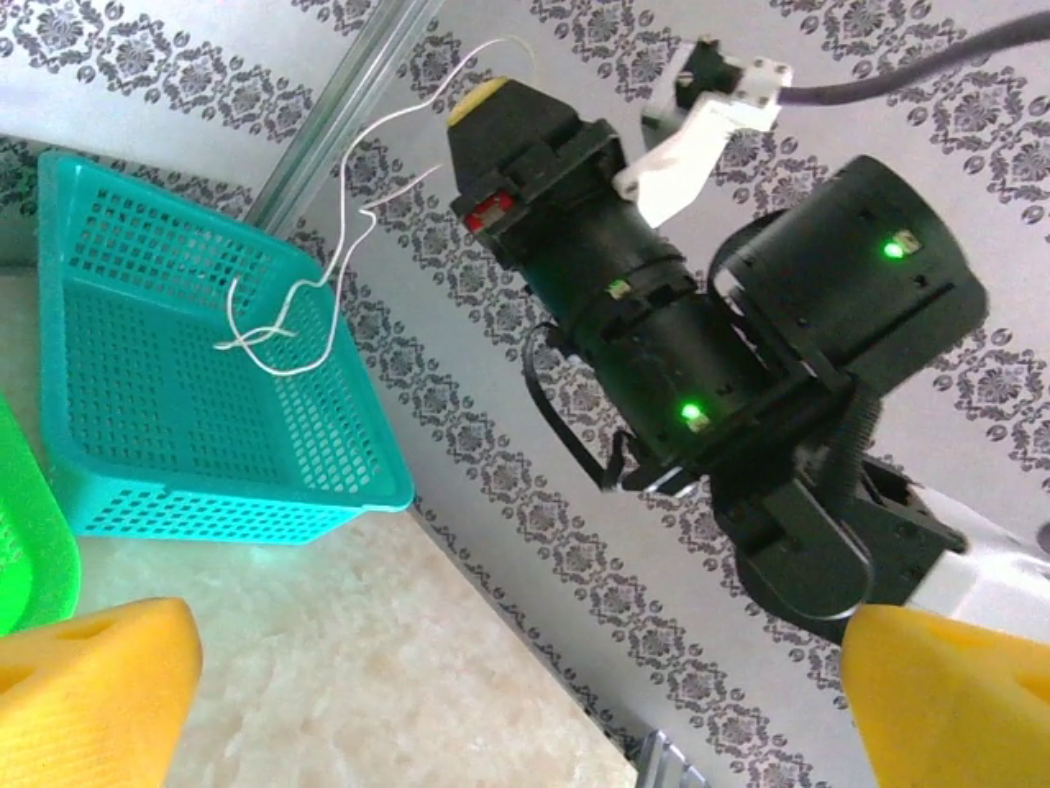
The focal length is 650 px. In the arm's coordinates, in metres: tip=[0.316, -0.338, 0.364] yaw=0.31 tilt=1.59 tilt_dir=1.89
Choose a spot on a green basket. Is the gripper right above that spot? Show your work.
Green basket: pixel (38, 549)
Where the gripper would land: below the image
Gap right in the image ≈ -0.097 m
Gap up in the image ≈ 0.178 m
Image right, in the arm's axes = (cos(yaw), sin(yaw)) = (cos(0.31), sin(0.31)) = (0.952, 0.305)
Image up, in the arm's axes = (-sin(yaw), cos(yaw)) = (-0.305, 0.952)
Move = gap right * image right + gap up * image up = -0.097 * (0.952, 0.305) + 0.178 * (-0.305, 0.952) = (-0.147, 0.140) m
New position = tip + move = (0.316, -0.338) + (-0.147, 0.140) = (0.169, -0.198) m
Distance to move = sqrt((-0.147)^2 + 0.140^2) = 0.203 m
Lined up (within 0.02 m)? 0.203 >= 0.02, so no
